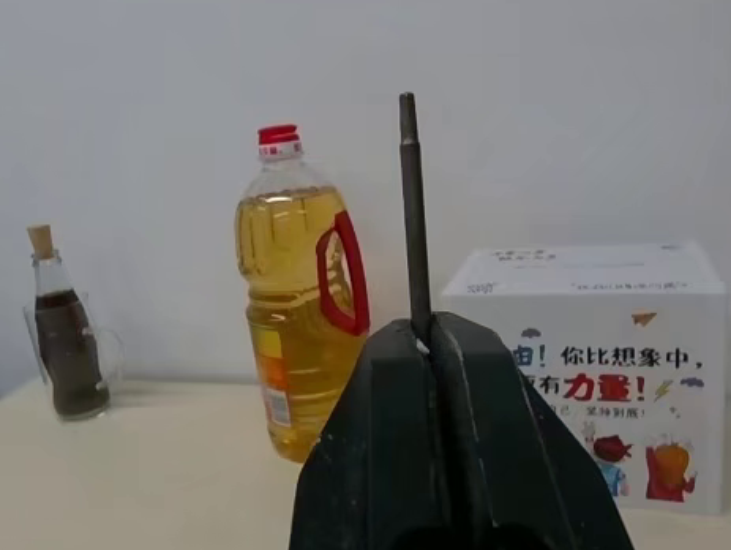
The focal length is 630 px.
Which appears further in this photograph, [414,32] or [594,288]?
[414,32]

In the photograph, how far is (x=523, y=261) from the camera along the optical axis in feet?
1.521

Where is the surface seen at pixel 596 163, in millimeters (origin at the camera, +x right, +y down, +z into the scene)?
(189, -91, 511)

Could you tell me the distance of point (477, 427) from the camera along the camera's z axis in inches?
2.66

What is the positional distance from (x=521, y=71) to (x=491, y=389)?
19.21 inches

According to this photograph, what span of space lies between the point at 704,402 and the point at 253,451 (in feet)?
1.157

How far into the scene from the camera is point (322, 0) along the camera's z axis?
54.7cm

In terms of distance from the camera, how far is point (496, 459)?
64 mm

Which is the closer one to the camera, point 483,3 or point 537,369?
point 537,369

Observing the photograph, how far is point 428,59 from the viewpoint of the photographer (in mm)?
532

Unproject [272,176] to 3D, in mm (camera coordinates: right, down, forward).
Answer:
(-72, -76, 481)

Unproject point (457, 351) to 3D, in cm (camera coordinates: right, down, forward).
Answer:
(1.2, 1.0, 8.1)

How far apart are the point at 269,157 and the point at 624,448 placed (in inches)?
12.64

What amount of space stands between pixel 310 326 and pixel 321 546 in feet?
1.406

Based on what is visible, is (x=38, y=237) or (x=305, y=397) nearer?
(x=305, y=397)

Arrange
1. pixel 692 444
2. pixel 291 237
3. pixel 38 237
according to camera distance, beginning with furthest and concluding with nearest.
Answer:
pixel 38 237
pixel 291 237
pixel 692 444

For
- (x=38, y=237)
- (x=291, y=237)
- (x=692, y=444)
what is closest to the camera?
(x=692, y=444)

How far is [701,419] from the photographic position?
0.375m

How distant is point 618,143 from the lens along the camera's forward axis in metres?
0.502

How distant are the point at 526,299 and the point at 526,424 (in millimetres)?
332

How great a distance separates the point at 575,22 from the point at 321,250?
269 mm

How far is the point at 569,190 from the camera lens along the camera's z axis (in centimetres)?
52.2

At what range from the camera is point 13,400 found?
2.337ft
